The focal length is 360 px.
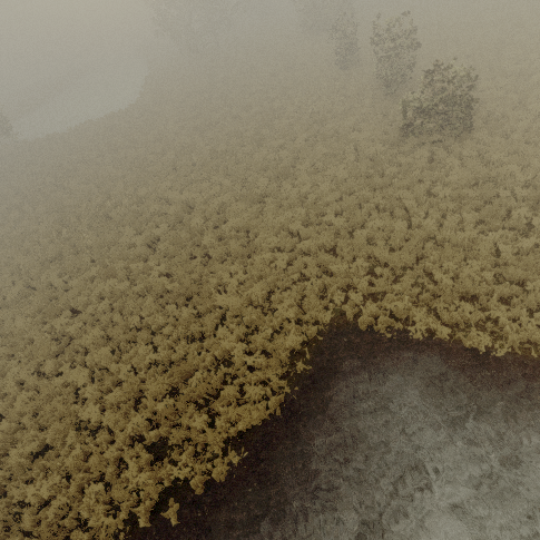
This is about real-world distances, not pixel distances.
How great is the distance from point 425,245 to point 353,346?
14.2 feet

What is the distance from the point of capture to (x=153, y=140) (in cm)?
2666

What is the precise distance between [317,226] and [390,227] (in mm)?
2642

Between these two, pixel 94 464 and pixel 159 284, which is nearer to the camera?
pixel 94 464

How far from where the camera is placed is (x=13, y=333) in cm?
1405

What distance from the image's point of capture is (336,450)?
8356mm

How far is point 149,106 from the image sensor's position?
33320 mm

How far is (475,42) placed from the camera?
2237 cm

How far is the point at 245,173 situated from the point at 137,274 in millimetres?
7630

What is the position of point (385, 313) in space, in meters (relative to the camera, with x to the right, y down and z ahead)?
(3.42, 1.26, 10.51)

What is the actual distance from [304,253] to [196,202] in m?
7.43

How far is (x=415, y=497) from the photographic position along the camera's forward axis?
7.39 m

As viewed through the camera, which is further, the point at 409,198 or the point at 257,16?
the point at 257,16

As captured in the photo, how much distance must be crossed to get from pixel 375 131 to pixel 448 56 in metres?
9.68

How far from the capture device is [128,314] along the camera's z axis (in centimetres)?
1357

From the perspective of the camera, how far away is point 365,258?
1224cm

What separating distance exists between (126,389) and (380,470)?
23.7ft

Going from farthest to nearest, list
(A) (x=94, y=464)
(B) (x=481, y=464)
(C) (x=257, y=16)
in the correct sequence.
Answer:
(C) (x=257, y=16), (A) (x=94, y=464), (B) (x=481, y=464)

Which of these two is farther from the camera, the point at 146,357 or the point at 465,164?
the point at 465,164

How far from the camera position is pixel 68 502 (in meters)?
8.95

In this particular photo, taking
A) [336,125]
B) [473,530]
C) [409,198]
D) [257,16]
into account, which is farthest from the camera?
[257,16]

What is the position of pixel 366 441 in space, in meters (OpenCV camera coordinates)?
(2.26, 3.97, 8.34)

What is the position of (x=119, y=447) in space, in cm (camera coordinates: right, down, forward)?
(-405, 477, 969)
